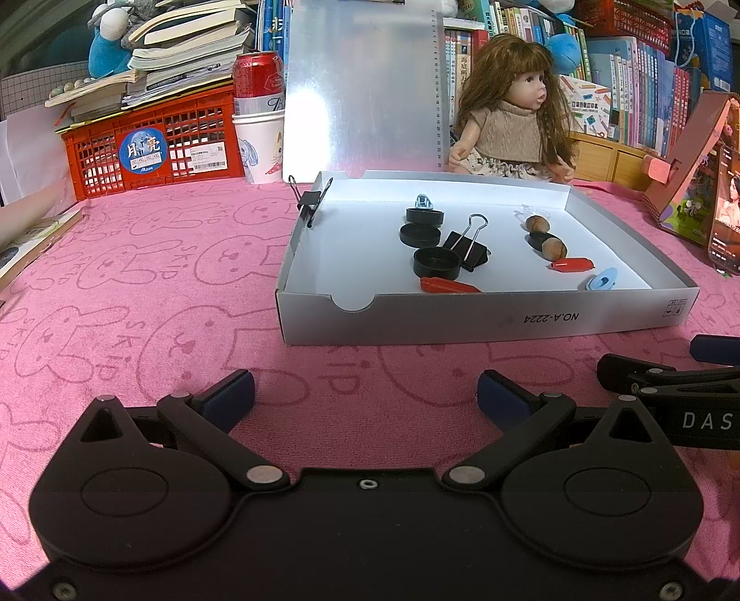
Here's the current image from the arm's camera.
Q: Estimate the distance between the camera and point x=497, y=236. (in cm) A rough figure will do. Just the number.
A: 29
Q: How far apart, point to point, are point x=127, y=193 and point x=176, y=269? (in cm) A rough figure will do. Just the number.
A: 35
Q: Are the camera and point x=176, y=269 less than 10 cm apart? Return a boolean.
A: False
Q: What depth does the camera see point x=564, y=301 at? (in cm) A rough figure will do. Just the number.
A: 17
Q: For this image, determine the depth of point x=429, y=89. (in cm) A rough figure will do. Just the number.
A: 41
Q: depth from camera for point x=124, y=164
(in cm) A rough figure will do. Just the number.
A: 45
